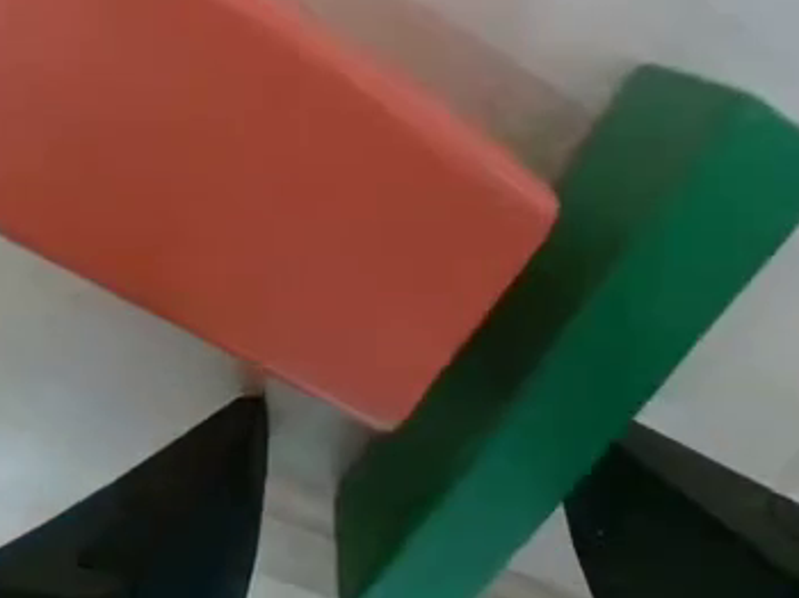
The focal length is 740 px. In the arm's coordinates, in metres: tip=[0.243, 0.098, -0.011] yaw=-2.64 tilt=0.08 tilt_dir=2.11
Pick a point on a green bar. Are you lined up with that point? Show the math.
Green bar: pixel (587, 357)
Going straight down, the gripper lands at: (417, 434)
Gap right in the picture ≈ 0.016 m
Gap up in the picture ≈ 0.024 m
Picture right, in the arm's axes = (cos(yaw), sin(yaw)) = (cos(-2.64), sin(-2.64)) = (-0.877, -0.481)
Picture up, in the arm's axes = (-sin(yaw), cos(yaw)) = (0.481, -0.877)
Move = gap right × picture right + gap up × picture up = 0.016 × (-0.877, -0.481) + 0.024 × (0.481, -0.877) = (-0.002, -0.029) m
New position = tip + move = (0.243, 0.098) + (-0.002, -0.029) = (0.241, 0.069) m
Length of the move = √((-0.002)² + (-0.029)²) = 0.029 m
Lined up (within 0.02 m)? 0.029 ≥ 0.02, so no
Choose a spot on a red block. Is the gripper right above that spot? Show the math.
Red block: pixel (156, 190)
Going straight down, the gripper lands at: (417, 434)
Gap right in the picture ≈ -0.026 m
Gap up in the picture ≈ 0.045 m
Picture right, in the arm's axes = (cos(yaw), sin(yaw)) = (cos(-2.64), sin(-2.64)) = (-0.877, -0.481)
Picture up, in the arm's axes = (-sin(yaw), cos(yaw)) = (0.481, -0.877)
Move = gap right × picture right + gap up × picture up = -0.026 × (-0.877, -0.481) + 0.045 × (0.481, -0.877) = (0.044, -0.027) m
New position = tip + move = (0.243, 0.098) + (0.044, -0.027) = (0.287, 0.071) m
Length of the move = √(0.044² + (-0.027)²) = 0.052 m
Lined up (within 0.02 m)? 0.052 ≥ 0.02, so no
